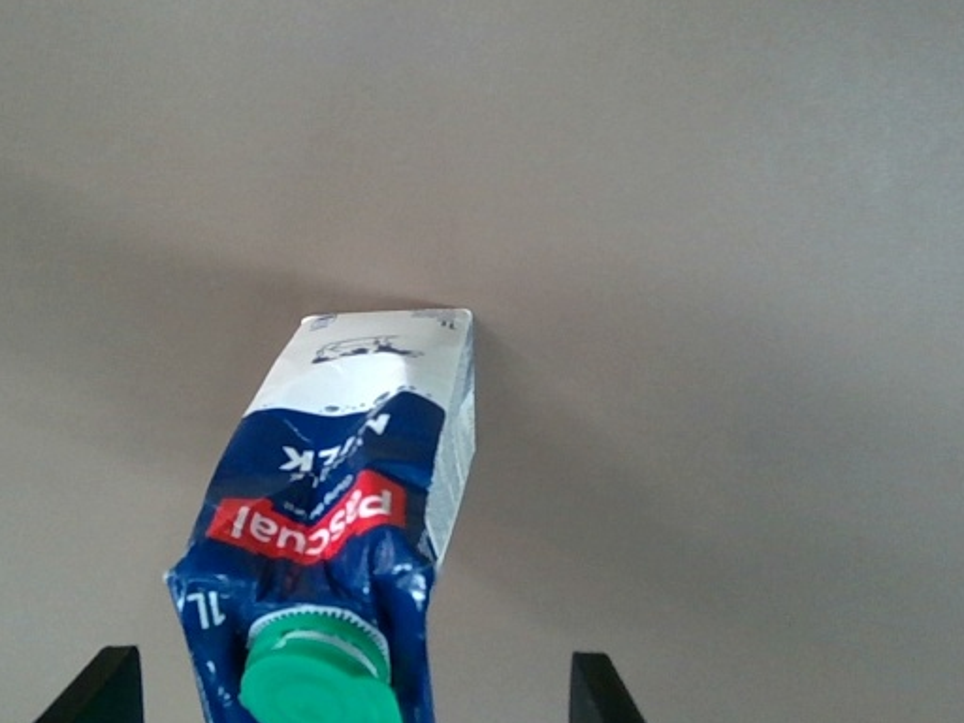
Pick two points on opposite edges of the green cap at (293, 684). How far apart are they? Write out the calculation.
Real size ~ 3.2 cm
Edges: (239, 696), (388, 665)
Size in pixels = sqrt((388 - 239)**2 + (696 - 665)**2) = 152 px
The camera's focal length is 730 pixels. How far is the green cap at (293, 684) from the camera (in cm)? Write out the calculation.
Depth = focal length * real size / size in pixels = 730 * 3.2 / 152 = 15.4 cm
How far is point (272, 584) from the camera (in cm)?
15.7
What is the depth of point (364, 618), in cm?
15.1
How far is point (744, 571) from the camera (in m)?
0.35
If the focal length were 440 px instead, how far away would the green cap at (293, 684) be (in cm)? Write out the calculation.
Depth = focal length * real size / size in pixels = 440 * 3.2 / 152 = 9.3 cm
